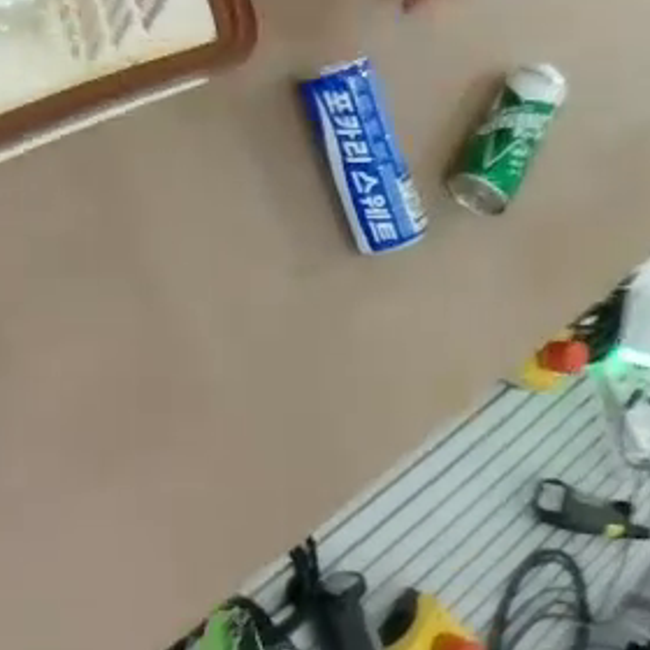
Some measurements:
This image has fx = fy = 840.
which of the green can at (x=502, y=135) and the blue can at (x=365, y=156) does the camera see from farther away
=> The green can
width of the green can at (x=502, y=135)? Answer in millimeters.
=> ~52 millimeters
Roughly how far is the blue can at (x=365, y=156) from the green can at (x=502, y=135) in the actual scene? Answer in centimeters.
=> ~14 centimeters
